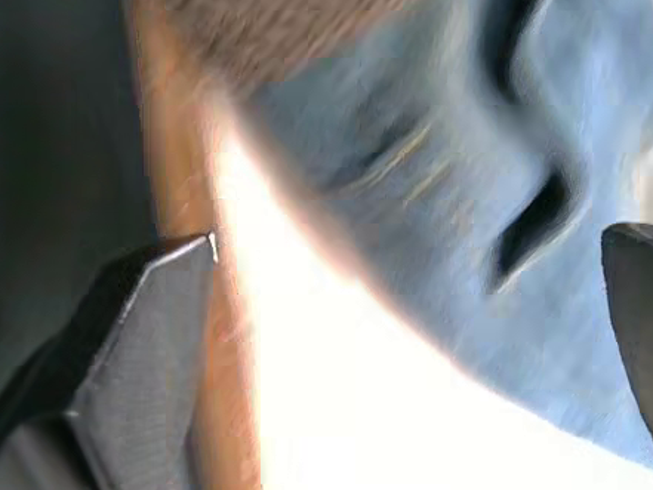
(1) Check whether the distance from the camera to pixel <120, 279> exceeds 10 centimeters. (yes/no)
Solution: no
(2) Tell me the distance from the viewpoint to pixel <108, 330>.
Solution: 6.9 centimeters
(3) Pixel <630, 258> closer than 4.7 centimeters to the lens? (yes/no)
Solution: no
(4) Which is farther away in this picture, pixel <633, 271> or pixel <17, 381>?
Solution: pixel <633, 271>
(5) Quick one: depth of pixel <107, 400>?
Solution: 7.0 centimeters
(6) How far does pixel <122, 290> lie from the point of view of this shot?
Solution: 7.4 centimeters
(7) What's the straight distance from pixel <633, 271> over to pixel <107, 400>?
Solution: 7.9 centimeters
